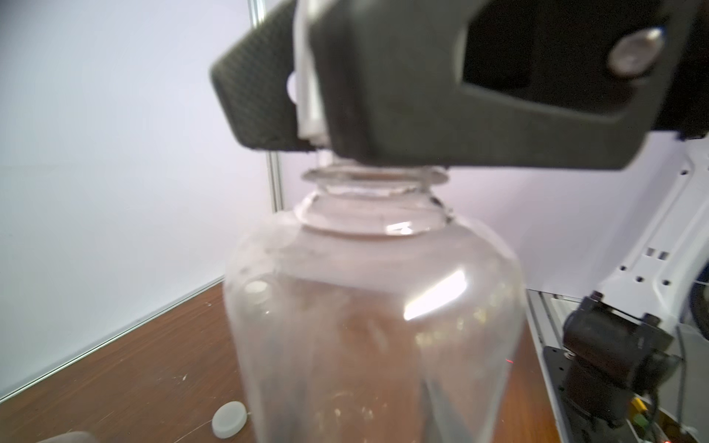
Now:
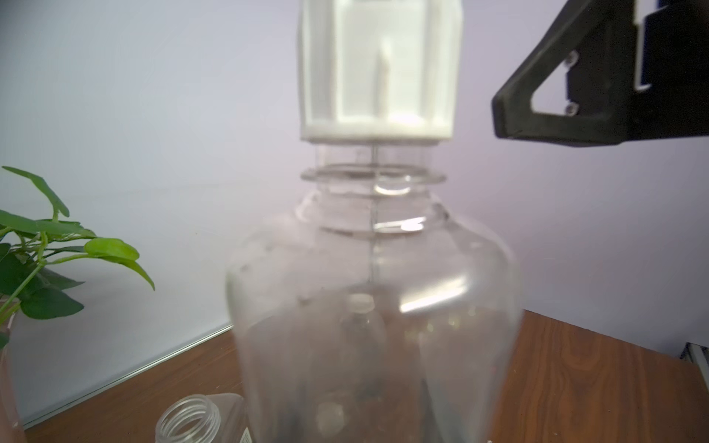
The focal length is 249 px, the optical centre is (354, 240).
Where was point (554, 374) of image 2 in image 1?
hidden
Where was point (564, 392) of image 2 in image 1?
hidden
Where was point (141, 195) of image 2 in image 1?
out of view
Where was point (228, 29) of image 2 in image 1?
out of view
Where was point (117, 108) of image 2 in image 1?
out of view
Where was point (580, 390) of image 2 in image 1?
hidden
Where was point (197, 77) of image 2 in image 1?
out of view
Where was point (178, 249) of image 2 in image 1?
out of view
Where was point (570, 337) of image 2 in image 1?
hidden
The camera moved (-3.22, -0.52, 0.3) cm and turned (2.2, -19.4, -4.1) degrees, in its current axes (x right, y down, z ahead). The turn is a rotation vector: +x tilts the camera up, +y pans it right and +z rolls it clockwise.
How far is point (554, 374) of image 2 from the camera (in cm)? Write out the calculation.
Match in image 1: hidden, so can't triangulate
Depth ≈ 39.1 cm
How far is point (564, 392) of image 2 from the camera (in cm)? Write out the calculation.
Match in image 1: hidden, so can't triangulate
Depth ≈ 36.3 cm
